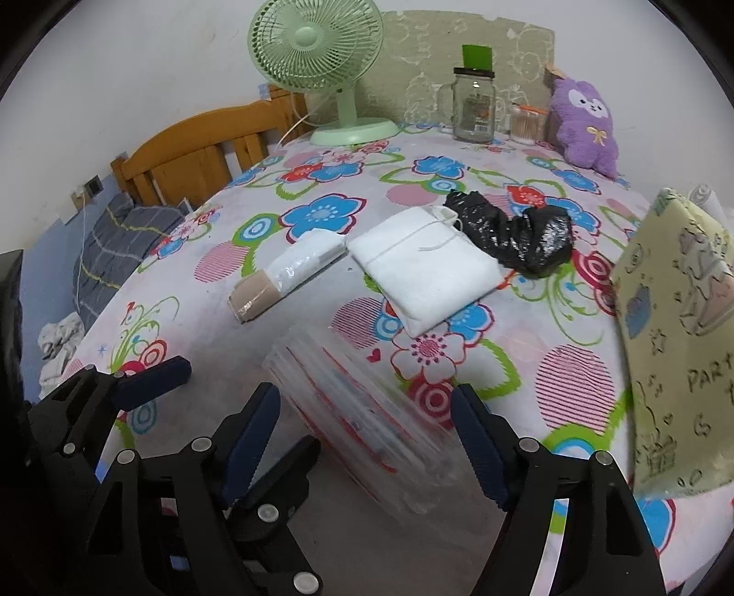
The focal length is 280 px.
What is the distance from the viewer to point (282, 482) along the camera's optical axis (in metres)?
0.088

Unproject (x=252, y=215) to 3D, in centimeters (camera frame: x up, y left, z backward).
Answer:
(10.9, 12.4, -28.3)

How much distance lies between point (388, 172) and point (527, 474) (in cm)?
34.1

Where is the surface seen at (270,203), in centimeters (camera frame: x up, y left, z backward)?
(12.9, 10.9, -29.7)

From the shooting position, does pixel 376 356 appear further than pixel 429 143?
No

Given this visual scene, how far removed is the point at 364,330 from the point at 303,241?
0.287ft

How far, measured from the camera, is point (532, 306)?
16.2 centimetres

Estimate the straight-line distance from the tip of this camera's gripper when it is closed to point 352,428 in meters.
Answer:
0.019

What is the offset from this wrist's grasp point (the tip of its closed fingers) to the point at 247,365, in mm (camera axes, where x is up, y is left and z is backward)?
(6, 72, -28)

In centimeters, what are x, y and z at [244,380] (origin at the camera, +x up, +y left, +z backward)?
(-3.8, 7.0, -15.1)

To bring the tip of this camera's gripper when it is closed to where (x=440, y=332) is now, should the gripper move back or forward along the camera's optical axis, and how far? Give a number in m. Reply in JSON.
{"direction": "forward", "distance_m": 0.029}

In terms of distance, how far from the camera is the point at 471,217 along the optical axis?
0.624 feet

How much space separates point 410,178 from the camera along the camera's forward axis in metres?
0.299

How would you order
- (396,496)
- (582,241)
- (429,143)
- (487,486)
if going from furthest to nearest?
(429,143)
(582,241)
(396,496)
(487,486)

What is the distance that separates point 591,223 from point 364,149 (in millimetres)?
343

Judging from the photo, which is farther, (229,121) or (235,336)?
(229,121)

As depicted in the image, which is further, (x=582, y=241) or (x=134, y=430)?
(x=582, y=241)

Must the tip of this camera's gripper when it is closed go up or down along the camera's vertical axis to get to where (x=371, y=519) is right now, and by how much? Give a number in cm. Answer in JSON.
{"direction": "down", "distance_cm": 5.1}

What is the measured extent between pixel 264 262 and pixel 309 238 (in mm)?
49

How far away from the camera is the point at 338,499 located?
0.105 m

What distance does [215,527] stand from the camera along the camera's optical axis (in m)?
0.042

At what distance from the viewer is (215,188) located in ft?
2.454

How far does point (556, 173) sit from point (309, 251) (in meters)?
0.381

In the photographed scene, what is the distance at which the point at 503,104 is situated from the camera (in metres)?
0.419

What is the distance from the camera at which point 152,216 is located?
70.4 centimetres

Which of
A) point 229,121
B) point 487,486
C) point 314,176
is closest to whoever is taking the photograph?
point 487,486

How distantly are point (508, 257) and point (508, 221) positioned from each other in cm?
3.0
